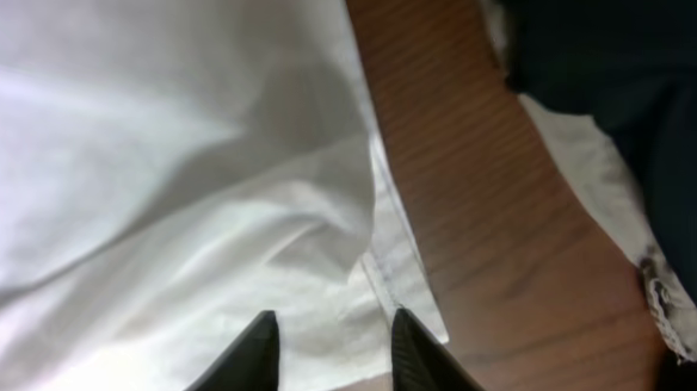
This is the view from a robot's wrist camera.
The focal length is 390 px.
(1) Say whether the point at (x=466, y=360) sits closer to the lens than the point at (x=300, y=178) does.
Solution: No
(2) Which sits in front relative to the camera, the point at (x=59, y=339) or the point at (x=534, y=314)? Tell me briefly.
Solution: the point at (x=59, y=339)
(3) How much distance separates the camera from the point at (x=233, y=240) in cm? Tell me briefly.
Solution: It's 15.9 centimetres away.
(4) Please tell me the depth of the point at (x=406, y=126) as seen from the camera. I need it in cm. Tell me briefly.
Solution: Somewhere near 15.4 centimetres.
(5) how far is the point at (x=406, y=126) from the point at (x=534, y=314) in real life
I need it in cm. Tell me briefly.
Solution: Looks like 12.2 centimetres.
(6) I want to know how far the point at (x=19, y=138) is from the camera. I need it in cm. Tell me briefly.
Solution: It's about 13.2 centimetres away.
